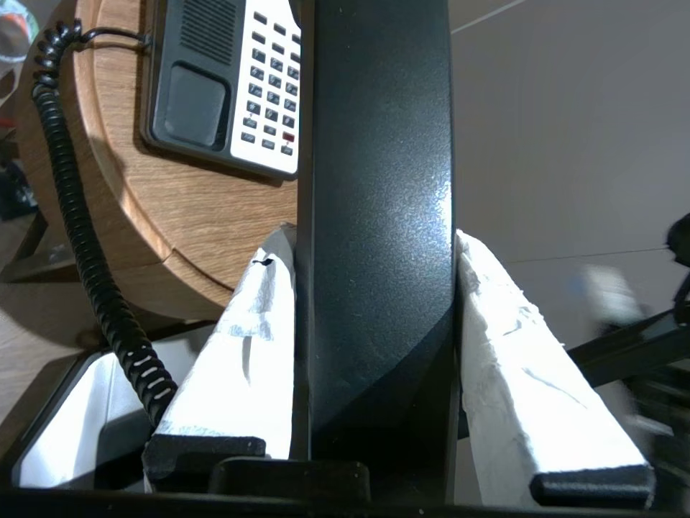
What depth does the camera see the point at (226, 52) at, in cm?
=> ~38.3cm
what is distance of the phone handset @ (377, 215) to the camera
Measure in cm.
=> ~9.4cm
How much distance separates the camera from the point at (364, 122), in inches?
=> ~3.8in
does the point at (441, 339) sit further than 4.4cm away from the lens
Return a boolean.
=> true
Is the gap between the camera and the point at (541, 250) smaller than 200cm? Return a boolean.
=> true
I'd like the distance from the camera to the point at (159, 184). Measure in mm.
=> ~371mm
